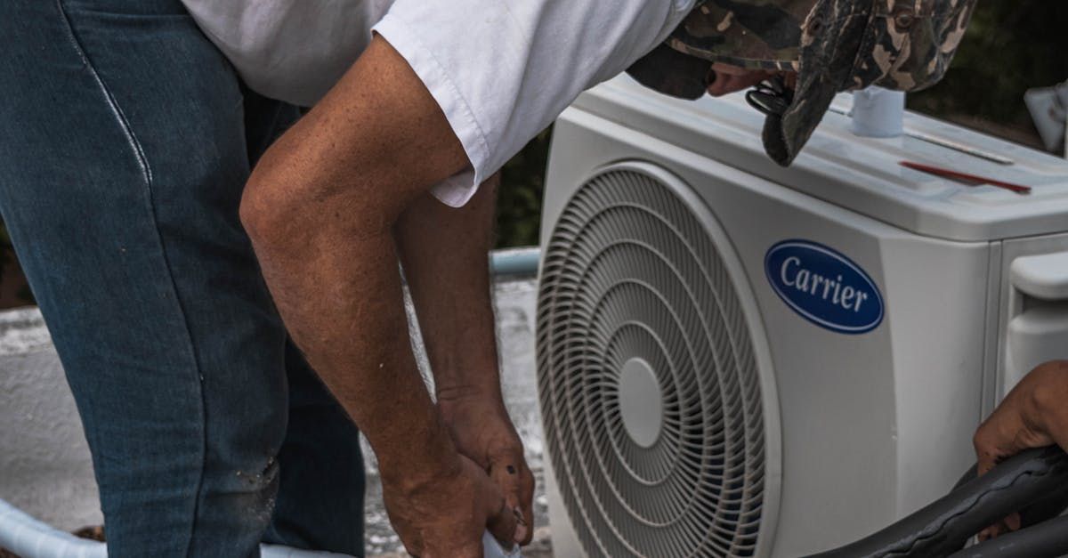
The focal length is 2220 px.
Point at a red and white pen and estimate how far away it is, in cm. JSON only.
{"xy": [966, 176], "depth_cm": 201.0}
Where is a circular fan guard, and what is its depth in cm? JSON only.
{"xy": [691, 357], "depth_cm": 216.3}
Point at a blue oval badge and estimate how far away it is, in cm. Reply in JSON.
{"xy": [823, 287], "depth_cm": 199.4}
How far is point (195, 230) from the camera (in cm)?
182.1
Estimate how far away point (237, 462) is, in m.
1.882
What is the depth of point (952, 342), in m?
1.908
